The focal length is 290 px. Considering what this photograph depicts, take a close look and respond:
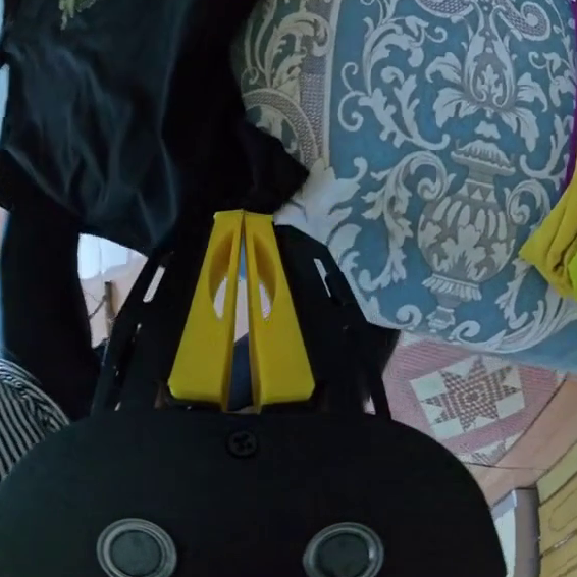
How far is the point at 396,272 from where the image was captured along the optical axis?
231 mm

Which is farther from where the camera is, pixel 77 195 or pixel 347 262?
pixel 77 195

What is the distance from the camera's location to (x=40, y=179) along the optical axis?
1.159 ft

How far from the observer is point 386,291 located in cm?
23.8

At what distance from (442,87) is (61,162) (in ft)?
1.657

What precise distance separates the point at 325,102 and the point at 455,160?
0.377 ft

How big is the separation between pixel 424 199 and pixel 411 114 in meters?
0.067

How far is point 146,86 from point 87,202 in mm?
200

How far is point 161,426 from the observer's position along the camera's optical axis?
0.050 m

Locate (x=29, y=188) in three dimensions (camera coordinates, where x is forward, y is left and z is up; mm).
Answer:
(381, 501, 169)

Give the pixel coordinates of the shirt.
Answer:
(137,61)

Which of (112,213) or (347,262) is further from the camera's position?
(112,213)

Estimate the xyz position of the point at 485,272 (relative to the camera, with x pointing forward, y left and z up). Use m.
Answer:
(0.210, -0.163, 0.005)

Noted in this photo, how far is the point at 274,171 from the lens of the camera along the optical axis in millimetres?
225

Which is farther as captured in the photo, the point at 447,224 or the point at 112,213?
the point at 112,213

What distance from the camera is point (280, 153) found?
0.222 metres

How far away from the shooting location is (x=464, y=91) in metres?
0.166

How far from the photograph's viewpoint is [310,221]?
0.239 m
